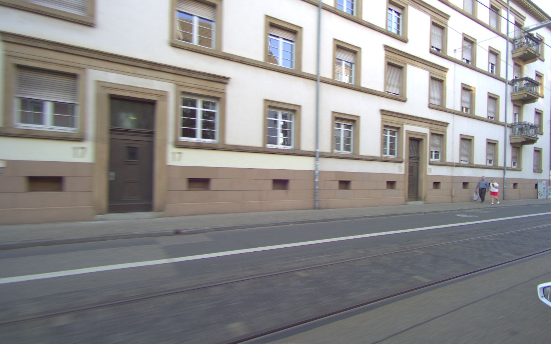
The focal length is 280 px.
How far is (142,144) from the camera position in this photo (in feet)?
30.1

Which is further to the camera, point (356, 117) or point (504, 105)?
point (504, 105)

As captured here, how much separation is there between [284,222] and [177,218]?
11.2ft

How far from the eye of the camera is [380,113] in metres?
14.5

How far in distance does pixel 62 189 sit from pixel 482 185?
21.7 metres

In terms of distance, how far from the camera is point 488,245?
6.43 meters

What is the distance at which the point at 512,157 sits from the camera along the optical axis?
2308cm

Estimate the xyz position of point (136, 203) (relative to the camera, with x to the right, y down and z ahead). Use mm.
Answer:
(-4557, 912, 9102)

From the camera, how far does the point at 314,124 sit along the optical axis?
40.5 ft

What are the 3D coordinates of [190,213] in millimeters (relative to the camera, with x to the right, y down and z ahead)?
(-2954, 1307, 9595)

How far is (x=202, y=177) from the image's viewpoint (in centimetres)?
1017

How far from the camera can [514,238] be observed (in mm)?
7220

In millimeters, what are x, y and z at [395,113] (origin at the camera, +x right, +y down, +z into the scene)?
(6306, -3118, 15087)

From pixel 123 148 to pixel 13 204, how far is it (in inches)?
117

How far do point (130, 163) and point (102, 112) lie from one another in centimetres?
165

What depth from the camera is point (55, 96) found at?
7.95 metres

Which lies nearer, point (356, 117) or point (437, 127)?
point (356, 117)

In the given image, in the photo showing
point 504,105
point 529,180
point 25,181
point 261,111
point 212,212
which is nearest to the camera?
point 25,181

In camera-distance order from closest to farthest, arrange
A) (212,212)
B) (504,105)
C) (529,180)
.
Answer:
1. (212,212)
2. (504,105)
3. (529,180)

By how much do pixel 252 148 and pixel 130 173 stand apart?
4261mm

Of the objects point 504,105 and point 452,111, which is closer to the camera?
point 452,111

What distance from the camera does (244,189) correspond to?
10683mm

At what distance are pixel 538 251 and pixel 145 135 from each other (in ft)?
35.0
